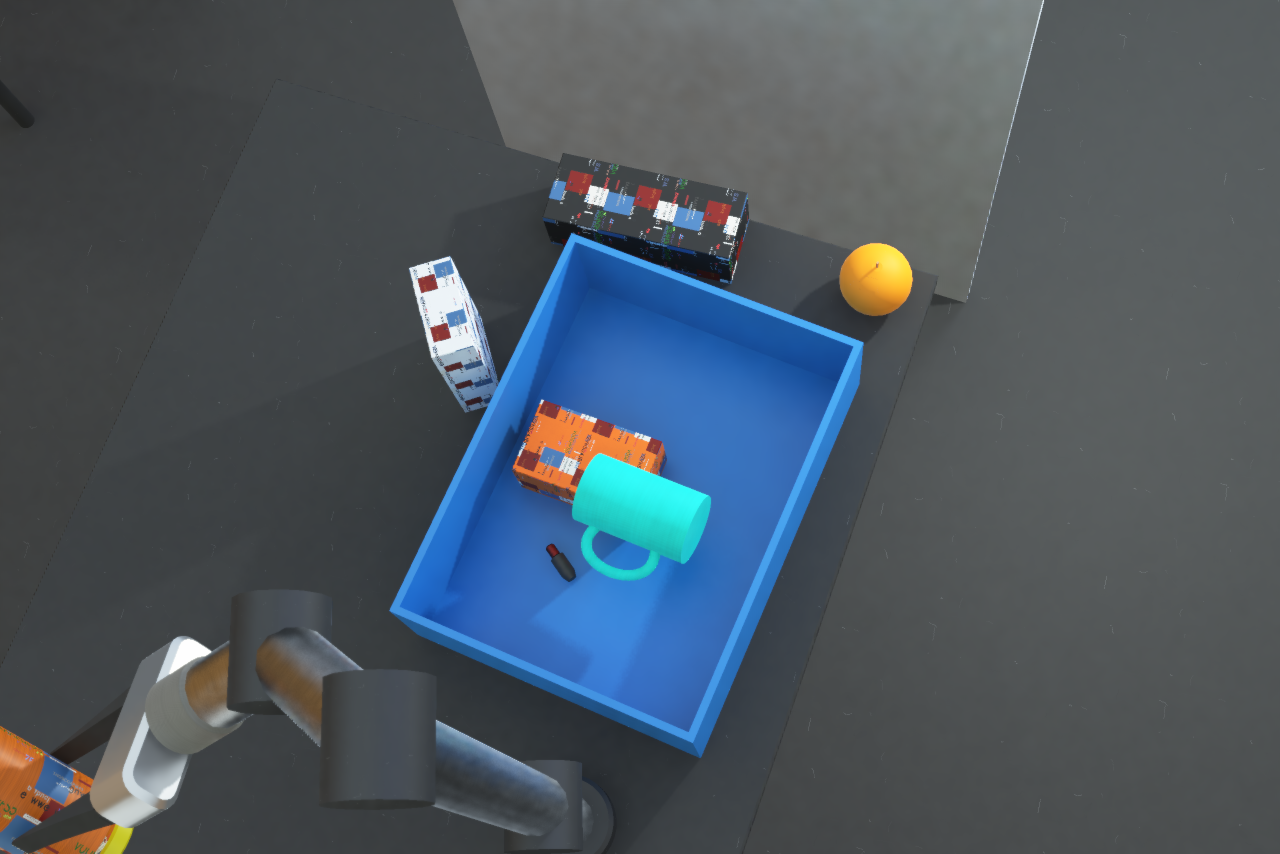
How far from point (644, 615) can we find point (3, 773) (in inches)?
24.49

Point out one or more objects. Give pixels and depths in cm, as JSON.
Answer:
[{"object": "mug", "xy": [638, 514], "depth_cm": 151.1}]

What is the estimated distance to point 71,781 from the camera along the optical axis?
48.90 inches

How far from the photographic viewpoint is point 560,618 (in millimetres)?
1623

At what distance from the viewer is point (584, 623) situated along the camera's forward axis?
5.312ft

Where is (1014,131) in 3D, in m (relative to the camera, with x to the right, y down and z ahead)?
(0.604, -0.477, 2.707)

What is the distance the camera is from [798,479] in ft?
4.992

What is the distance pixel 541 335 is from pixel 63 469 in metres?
1.352

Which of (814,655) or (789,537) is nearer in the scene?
(789,537)

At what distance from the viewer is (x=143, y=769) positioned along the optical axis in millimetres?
1113

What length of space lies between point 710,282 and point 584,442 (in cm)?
23.3

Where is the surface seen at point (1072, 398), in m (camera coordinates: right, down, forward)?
(0.661, -0.044, 2.565)

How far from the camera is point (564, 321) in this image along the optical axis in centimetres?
168.2

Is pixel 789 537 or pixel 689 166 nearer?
pixel 789 537

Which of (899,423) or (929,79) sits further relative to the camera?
(899,423)

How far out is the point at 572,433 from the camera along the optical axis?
1610 mm

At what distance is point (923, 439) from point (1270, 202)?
0.671 m

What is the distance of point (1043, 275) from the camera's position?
2629 mm
